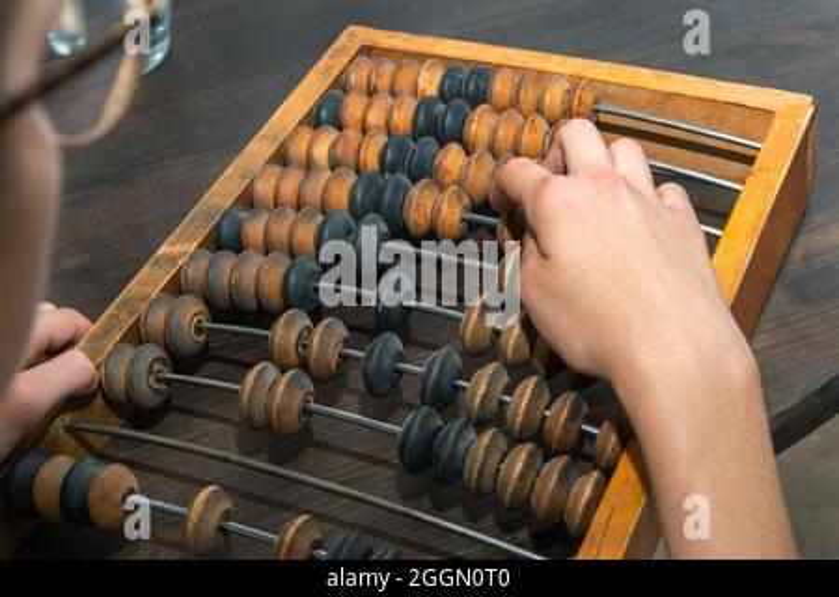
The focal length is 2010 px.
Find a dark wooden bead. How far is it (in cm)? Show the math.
Position in the image: (418, 439)
Edges: (409, 472), (427, 407)
Span in the image = √((427 − 409)² + (472 − 407)²) = 67 px
Physical span ≈ 2.4 cm
Depth = focal length × physical span / span in the image = 2010 × 2.4 / 67 = 72.0 cm
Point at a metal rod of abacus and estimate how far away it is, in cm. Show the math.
Position in the image: (302, 482)
Edges: (68, 422), (541, 556)
Span in the image = √((541 − 68)² + (556 − 422)²) = 492 px
Physical span ≈ 17.7 cm
Depth = focal length × physical span / span in the image = 2010 × 17.7 / 492 = 72.3 cm
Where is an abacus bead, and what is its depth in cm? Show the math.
Position in the image: (207, 521)
Edges: (198, 555), (217, 485)
Span in the image = √((217 − 198)² + (555 − 485)²) = 73 px
Physical span ≈ 2.5 cm
Depth = focal length × physical span / span in the image = 2010 × 2.5 / 73 = 68.8 cm
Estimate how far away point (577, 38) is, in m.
0.957
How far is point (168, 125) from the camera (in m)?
0.923
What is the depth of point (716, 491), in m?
0.652
